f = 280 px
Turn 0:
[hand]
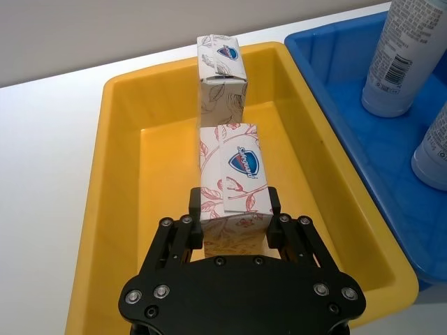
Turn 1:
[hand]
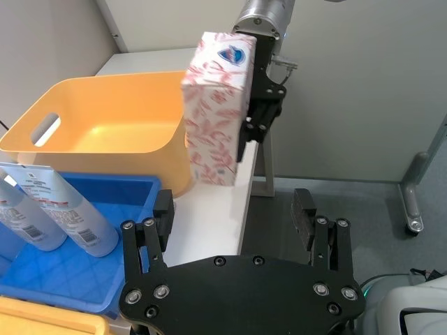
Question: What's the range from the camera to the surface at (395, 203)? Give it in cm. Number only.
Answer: 119.7

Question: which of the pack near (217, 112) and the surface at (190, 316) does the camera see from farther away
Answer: pack near (217, 112)

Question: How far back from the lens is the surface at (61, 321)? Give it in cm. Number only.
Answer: 29.4

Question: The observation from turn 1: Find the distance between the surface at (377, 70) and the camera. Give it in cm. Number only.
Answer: 78.2

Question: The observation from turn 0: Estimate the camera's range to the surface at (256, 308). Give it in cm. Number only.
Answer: 9.2

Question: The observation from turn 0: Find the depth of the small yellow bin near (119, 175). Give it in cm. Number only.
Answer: 23.1

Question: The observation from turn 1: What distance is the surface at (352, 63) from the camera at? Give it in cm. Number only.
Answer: 77.8

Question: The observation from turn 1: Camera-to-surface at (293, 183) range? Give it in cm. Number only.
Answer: 133.4

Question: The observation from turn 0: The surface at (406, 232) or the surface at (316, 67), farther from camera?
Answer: surface at (316, 67)

